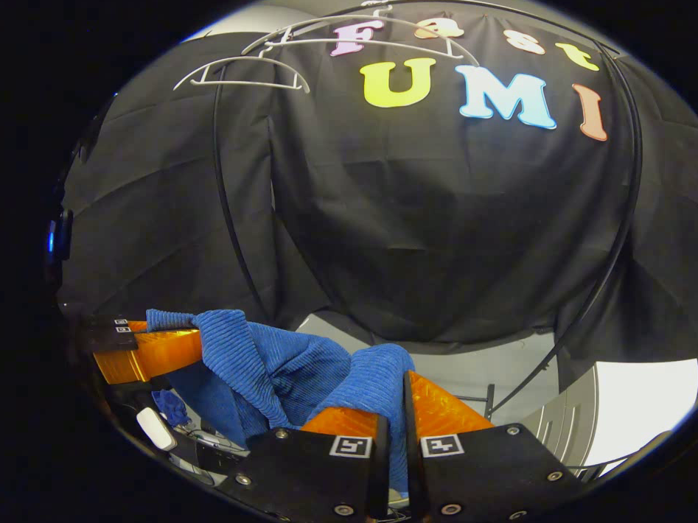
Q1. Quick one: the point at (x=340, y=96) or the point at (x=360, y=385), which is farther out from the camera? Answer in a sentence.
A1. Of the point at (x=360, y=385) and the point at (x=340, y=96), the one with the larger depth is the point at (x=340, y=96).

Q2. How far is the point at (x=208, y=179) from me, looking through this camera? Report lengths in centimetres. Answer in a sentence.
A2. The point at (x=208, y=179) is at a depth of 73.3 cm.

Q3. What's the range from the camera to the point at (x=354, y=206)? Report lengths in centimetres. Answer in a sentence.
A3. Looking through the camera, the point at (x=354, y=206) is about 86.1 cm away.

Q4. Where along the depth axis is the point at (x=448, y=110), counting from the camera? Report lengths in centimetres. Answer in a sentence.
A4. In this image, the depth of the point at (x=448, y=110) is roughly 57.4 cm.

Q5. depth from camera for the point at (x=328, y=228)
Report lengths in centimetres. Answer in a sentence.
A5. The distance from the camera to the point at (x=328, y=228) is 94.7 cm.

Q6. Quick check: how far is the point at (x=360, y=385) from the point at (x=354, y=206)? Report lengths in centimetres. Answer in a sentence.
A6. The segment joining the point at (x=360, y=385) and the point at (x=354, y=206) has a length of 81.2 cm.

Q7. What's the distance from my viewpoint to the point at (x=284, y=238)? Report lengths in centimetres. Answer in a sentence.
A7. The point at (x=284, y=238) lies at roughly 105.1 cm from the camera.

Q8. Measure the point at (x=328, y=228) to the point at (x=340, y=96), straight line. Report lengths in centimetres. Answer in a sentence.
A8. The direct distance between the point at (x=328, y=228) and the point at (x=340, y=96) works out to 61.2 cm.

